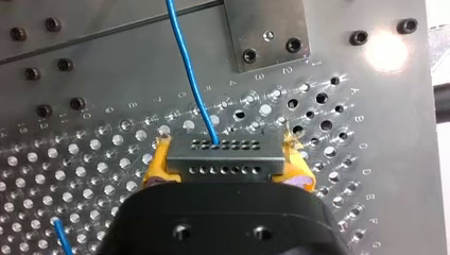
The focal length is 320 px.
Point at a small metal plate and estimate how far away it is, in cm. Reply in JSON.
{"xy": [263, 32], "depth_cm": 21.9}
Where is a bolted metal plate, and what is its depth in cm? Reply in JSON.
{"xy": [350, 97], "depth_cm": 22.5}
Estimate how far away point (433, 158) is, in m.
0.226
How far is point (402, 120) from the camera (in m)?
0.223
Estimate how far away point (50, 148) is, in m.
0.268
